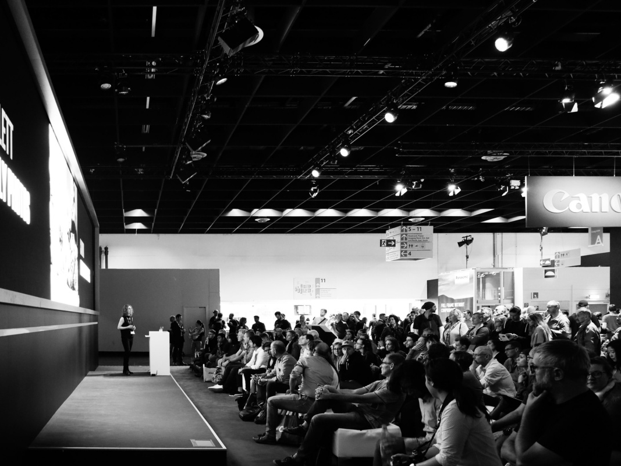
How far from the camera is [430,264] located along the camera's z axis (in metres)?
27.9

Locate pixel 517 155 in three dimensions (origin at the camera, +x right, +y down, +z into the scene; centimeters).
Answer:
(391, -147, 1358)

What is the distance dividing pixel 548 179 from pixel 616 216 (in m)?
1.14

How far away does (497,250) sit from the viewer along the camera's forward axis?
27.7m

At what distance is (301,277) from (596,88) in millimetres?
18647

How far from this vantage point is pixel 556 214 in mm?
10959

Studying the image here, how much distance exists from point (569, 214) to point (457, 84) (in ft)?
9.94

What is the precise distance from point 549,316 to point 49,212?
9165mm

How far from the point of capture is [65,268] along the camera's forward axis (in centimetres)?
814

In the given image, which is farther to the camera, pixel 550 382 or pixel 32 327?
pixel 32 327

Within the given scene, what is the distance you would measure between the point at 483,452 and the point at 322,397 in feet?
10.1

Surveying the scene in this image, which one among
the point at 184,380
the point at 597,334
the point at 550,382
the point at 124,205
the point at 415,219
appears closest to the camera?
the point at 550,382

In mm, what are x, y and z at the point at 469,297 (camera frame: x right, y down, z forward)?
(4696, 1894, 21140)

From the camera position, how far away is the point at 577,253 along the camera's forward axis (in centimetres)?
2039

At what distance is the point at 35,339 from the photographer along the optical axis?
222 inches

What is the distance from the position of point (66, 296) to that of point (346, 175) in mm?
8209

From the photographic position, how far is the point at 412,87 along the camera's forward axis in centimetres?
934

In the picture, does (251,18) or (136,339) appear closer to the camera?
(251,18)

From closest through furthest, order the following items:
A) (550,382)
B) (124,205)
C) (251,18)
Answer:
(550,382)
(251,18)
(124,205)

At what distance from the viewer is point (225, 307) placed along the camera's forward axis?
2658 cm

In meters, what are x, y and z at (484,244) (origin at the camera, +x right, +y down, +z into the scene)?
(6.77, 0.44, 27.92)

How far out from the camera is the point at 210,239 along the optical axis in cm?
2668

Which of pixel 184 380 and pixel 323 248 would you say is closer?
pixel 184 380
